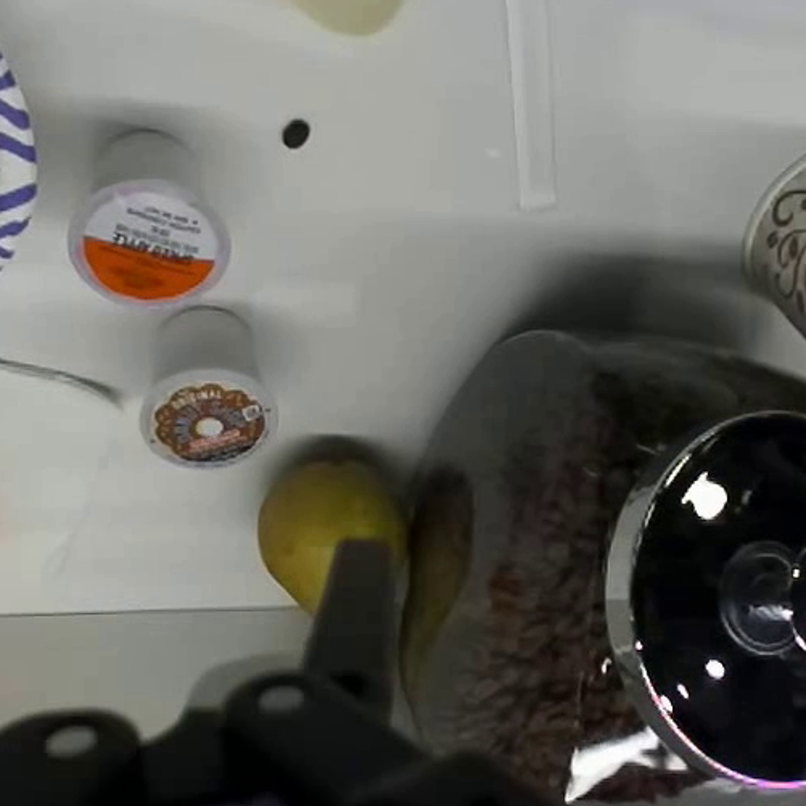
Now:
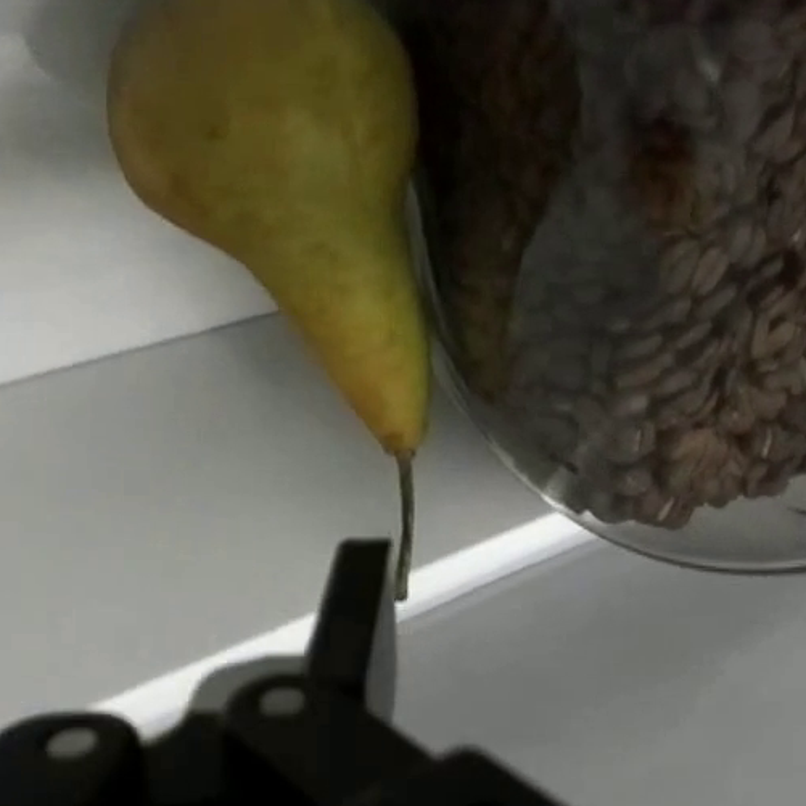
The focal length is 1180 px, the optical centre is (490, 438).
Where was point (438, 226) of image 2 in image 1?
[409, 608]
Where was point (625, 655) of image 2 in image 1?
out of view
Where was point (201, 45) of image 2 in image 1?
[295, 510]
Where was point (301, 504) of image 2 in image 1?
hidden
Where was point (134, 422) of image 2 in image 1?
[243, 656]
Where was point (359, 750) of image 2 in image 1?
on the gripper
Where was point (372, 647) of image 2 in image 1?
on the gripper
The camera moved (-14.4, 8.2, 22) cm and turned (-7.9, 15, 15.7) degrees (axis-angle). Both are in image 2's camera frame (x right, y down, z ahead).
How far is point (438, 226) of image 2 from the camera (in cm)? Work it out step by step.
Same point in image 1: (409, 608)
Lens distortion: small
With the camera's turn undone = (409, 608) rotated by (7.9, -15, -15.7) degrees = (122, 509)
Parallax in x = 122 − 438 = -316 px
Pixels from centre = 122 − 490 = -368 px
Depth = (focal length × move right − pixels from centre × move ahead) ÷ parallax = (1180 × (-14.4) − (-368) × 22) ÷ (-316) = (-16992 − (-8096)) ÷ (-316) = -8896 ÷ (-316) = 28.2 cm
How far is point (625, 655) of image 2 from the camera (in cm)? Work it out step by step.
Same point in image 1: out of view, so can't triangulate
Estimated depth ≈ 31.1 cm
